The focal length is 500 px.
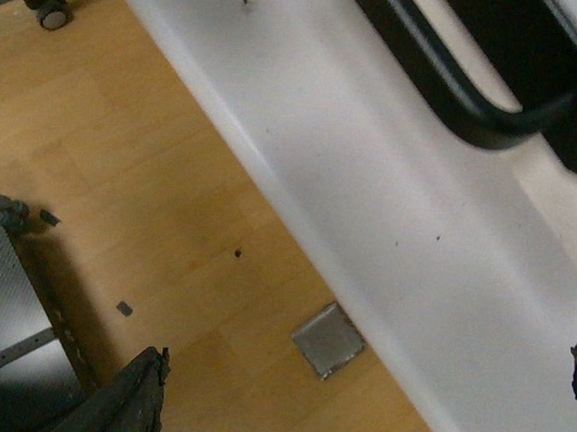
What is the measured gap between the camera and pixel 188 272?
104.8 cm

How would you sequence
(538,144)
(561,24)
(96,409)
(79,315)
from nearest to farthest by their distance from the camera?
(96,409)
(561,24)
(538,144)
(79,315)

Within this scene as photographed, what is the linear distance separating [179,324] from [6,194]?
17.05 inches

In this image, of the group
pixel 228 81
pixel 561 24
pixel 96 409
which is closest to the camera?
pixel 96 409

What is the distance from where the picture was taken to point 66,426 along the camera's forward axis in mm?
77

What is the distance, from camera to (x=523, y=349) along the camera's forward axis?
282 mm

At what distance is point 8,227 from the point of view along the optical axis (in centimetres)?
90.1

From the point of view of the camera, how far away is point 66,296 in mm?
994

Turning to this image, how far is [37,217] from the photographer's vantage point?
102.4cm

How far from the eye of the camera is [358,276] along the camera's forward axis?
277 mm

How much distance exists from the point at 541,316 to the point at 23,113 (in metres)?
1.09

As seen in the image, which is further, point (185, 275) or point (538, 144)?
point (185, 275)

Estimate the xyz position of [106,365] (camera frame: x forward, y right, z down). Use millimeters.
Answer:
(975, -354, 292)

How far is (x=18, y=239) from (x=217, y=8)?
802 millimetres

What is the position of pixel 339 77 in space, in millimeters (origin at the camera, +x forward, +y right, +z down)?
(305, 31, -83)

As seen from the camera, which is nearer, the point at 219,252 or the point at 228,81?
the point at 228,81

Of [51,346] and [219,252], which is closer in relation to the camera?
[51,346]

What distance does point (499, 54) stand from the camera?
0.14m

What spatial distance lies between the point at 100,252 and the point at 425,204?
2.861ft

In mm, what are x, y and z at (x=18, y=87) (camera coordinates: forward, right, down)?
(1084, -569, -270)

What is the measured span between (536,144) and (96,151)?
1.05 metres

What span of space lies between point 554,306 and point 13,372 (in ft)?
2.61

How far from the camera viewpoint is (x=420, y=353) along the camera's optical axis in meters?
0.27
